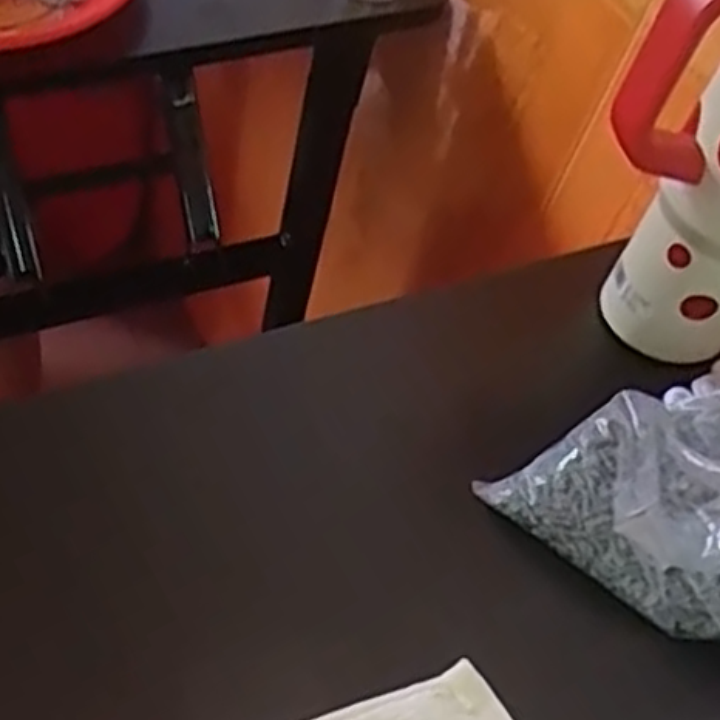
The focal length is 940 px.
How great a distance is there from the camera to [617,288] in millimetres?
546

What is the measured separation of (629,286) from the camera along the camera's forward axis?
0.534m

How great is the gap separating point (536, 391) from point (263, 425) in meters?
0.163

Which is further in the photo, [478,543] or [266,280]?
[266,280]

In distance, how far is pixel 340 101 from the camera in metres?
0.805

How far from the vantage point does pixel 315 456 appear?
0.543m

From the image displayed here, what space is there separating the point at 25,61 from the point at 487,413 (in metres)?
0.357

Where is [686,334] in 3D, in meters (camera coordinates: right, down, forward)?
(0.165, -0.009, 0.533)

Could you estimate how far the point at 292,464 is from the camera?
538 millimetres

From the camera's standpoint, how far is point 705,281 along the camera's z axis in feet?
1.675

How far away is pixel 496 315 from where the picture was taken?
0.548 meters

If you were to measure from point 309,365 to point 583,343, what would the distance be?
0.161 meters

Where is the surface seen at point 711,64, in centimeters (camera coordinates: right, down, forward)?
(14.8, -12.4, 47.1)

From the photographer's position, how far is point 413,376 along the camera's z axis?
54.3cm

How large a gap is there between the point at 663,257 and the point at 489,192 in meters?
0.282

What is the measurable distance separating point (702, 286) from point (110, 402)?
298 mm

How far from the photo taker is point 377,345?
0.525 metres

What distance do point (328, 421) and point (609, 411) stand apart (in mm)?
151

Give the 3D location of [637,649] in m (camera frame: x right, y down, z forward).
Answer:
(0.133, 0.141, 0.468)
